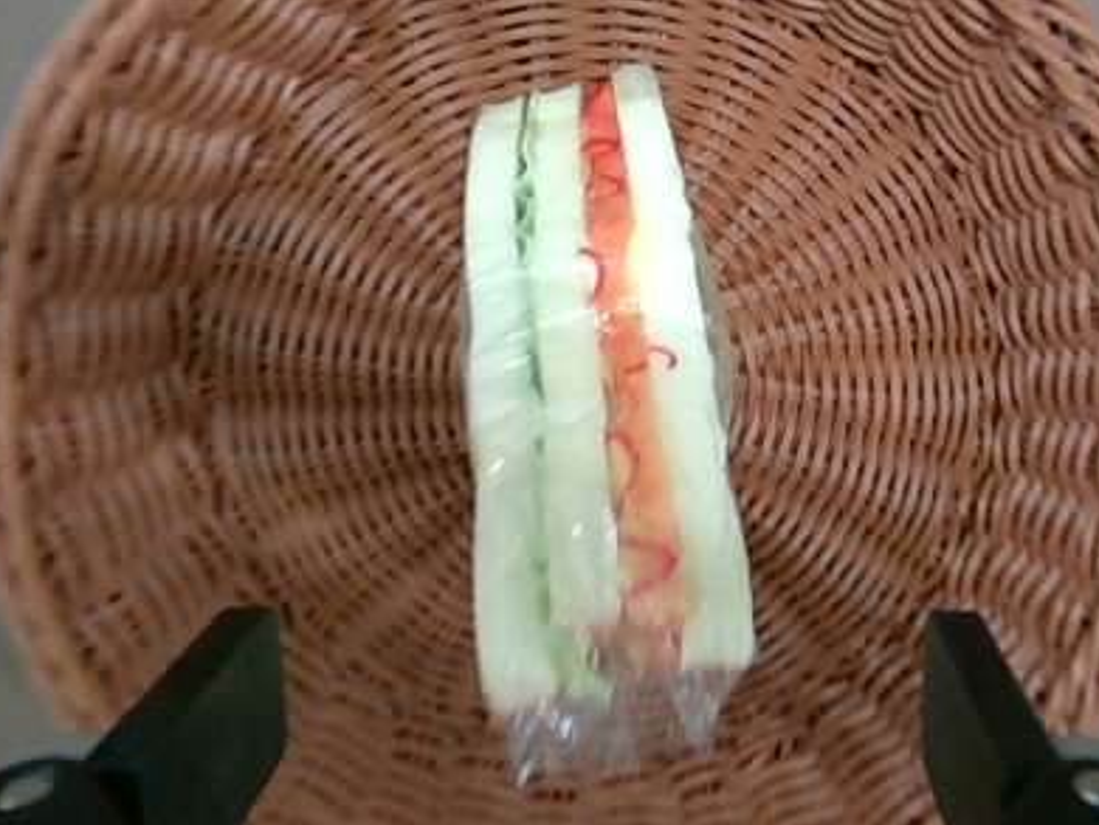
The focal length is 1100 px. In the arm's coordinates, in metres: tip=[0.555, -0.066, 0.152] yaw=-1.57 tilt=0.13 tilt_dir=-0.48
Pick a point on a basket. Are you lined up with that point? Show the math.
Basket: at (967, 153)
Spot straight below the gripper: (613, 558)
Error right in the image ≈ 0.095 m
Error up in the image ≈ 0.078 m
Image right, in the arm's axes = (cos(yaw), sin(yaw)) = (cos(-1.57), sin(-1.57)) = (0.001, -1.000)
Image up, in the arm's axes = (-sin(yaw), cos(yaw)) = (1.000, 0.001)
Move = error right × image right + error up × image up = 0.095 × (0.001, -1.000) + 0.078 × (1.000, 0.001) = (0.078, -0.095) m
New position = tip + move = (0.555, -0.066) + (0.078, -0.095) = (0.633, -0.161) m
Distance to move = √(0.078² + (-0.095)²) = 0.123 m
Lined up (within 0.02 m)? 0.123 ≥ 0.02, so no
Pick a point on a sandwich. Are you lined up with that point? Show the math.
Sandwich: at (604, 406)
Spot straight below the gripper: (613, 558)
Error right in the image ≈ -0.001 m
Error up in the image ≈ 0.026 m
Image right, in the arm's axes = (cos(yaw), sin(yaw)) = (cos(-1.57), sin(-1.57)) = (0.001, -1.000)
Image up, in the arm's axes = (-sin(yaw), cos(yaw)) = (1.000, 0.001)
Move = error right × image right + error up × image up = -0.001 × (0.001, -1.000) + 0.026 × (1.000, 0.001) = (0.026, 0.001) m
New position = tip + move = (0.555, -0.066) + (0.026, 0.001) = (0.581, -0.065) m
Distance to move = √(0.026² + 0.001²) = 0.026 m
Lined up (within 0.02 m)? 0.026 ≥ 0.02, so no
